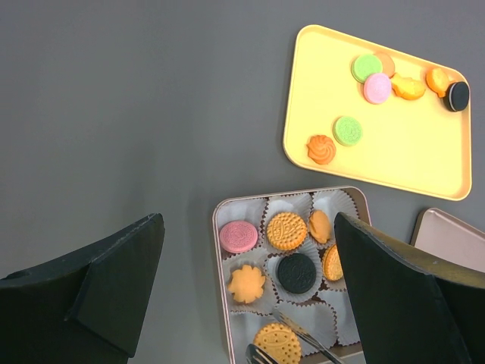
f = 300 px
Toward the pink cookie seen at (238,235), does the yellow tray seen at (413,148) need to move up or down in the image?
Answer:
down
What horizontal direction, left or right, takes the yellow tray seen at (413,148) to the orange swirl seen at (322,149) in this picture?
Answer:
left
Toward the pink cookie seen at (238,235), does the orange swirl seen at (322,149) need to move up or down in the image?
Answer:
down
